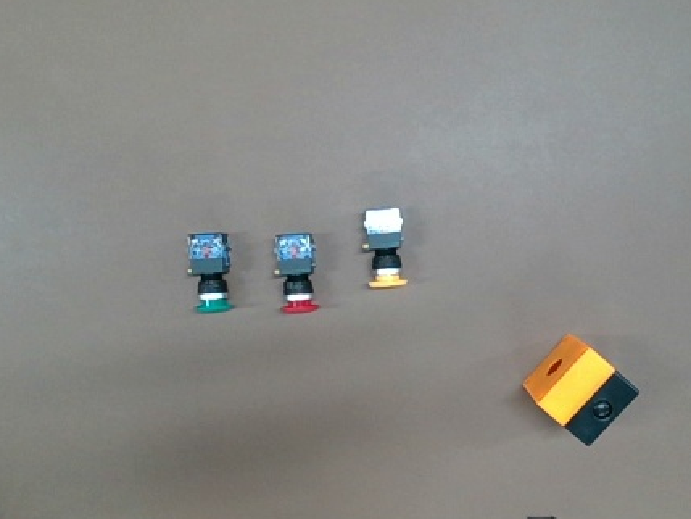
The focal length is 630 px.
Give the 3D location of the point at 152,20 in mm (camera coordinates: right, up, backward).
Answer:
(-190, 236, -645)

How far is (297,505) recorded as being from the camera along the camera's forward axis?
0.670 metres

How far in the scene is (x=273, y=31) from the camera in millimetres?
635

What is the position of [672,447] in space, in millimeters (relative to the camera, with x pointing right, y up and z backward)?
(349, -200, -630)

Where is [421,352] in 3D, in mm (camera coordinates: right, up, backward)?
(80, -97, -646)

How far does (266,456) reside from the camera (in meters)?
0.668

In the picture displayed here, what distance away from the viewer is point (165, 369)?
0.671 m

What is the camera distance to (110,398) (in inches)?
26.68

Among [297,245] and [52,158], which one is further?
[52,158]

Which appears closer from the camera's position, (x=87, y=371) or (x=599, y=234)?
(x=599, y=234)

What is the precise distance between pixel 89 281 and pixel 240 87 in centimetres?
25.6

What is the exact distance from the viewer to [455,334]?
2.105 feet

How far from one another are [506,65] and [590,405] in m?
0.338

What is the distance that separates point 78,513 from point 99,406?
12.7cm

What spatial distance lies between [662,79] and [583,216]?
0.152 meters

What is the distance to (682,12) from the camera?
1.966ft

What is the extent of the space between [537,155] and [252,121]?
0.945 ft

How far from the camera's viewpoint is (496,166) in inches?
24.63

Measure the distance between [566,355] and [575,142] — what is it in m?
0.212

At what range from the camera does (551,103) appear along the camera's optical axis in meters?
0.617
